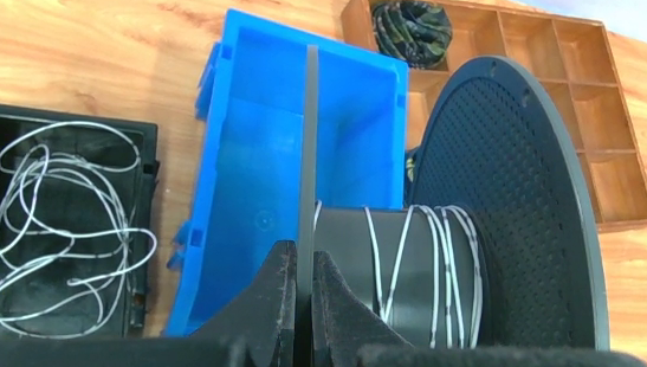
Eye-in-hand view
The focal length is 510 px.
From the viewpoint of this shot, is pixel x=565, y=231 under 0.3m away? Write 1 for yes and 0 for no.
1
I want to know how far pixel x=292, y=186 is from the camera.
Approximately 0.475m.
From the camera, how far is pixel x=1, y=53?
Approximately 0.408m.
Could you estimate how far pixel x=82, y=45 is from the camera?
Approximately 0.436m.
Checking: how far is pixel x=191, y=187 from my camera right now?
Approximately 0.440m.
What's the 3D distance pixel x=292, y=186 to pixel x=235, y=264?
Approximately 0.091m.
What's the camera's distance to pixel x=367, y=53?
Approximately 0.412m.
